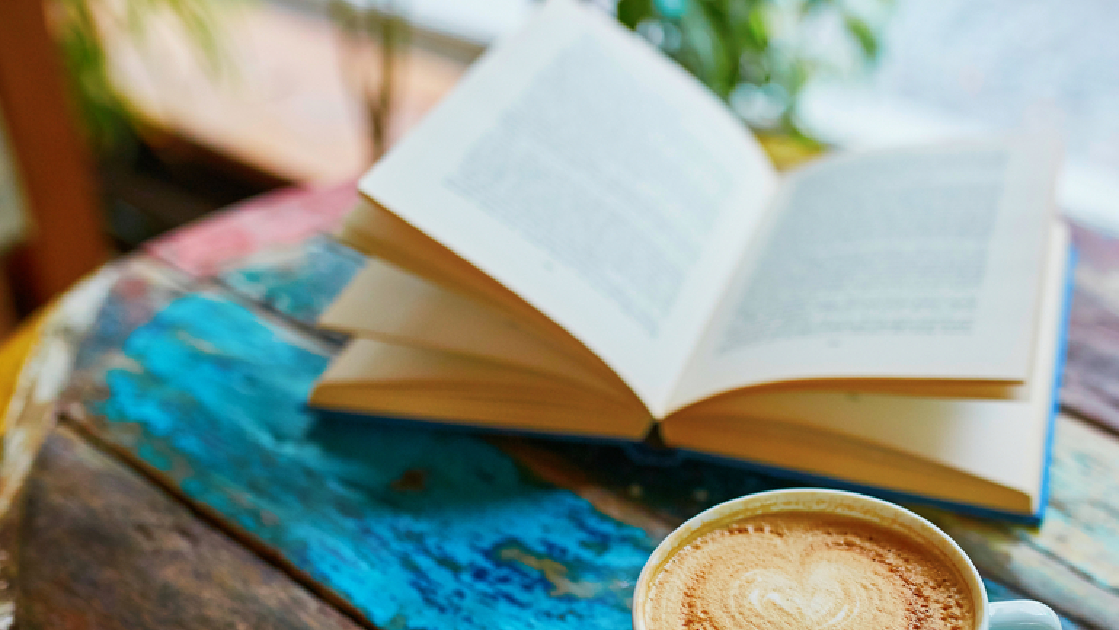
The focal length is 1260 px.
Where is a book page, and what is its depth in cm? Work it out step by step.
Location: (891, 274)
Edges: (670, 402), (1054, 204)
Size in the image = √((1054 − 670)² + (402 − 204)²) = 432 px
Real size ≈ 16.6 cm
Distance = focal length × real size / size in the image = 1260 × 16.6 / 432 = 48.4 cm
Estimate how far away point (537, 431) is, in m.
0.48
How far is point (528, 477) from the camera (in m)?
0.47
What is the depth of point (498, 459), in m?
0.48
